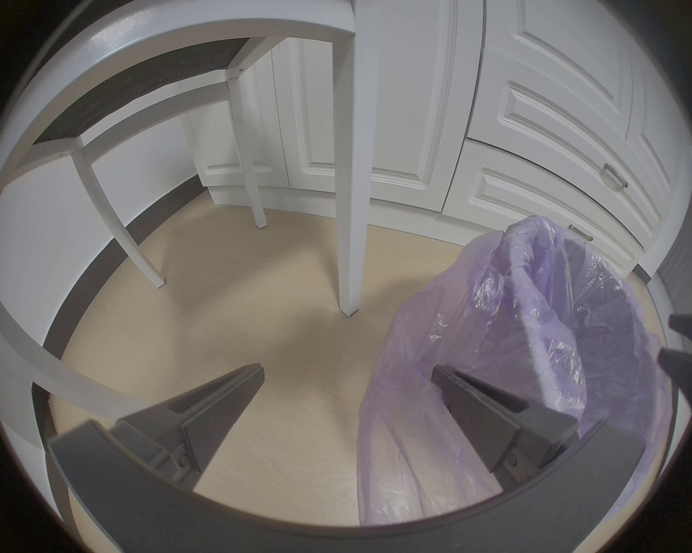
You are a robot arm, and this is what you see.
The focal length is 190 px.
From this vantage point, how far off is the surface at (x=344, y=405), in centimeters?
23.4 centimeters
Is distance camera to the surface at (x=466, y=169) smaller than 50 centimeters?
yes
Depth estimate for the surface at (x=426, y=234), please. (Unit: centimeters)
47.0 centimeters
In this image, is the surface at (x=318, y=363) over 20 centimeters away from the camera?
yes
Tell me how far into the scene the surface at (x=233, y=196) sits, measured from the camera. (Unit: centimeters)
57.9 centimeters
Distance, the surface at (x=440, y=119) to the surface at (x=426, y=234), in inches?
11.0 inches
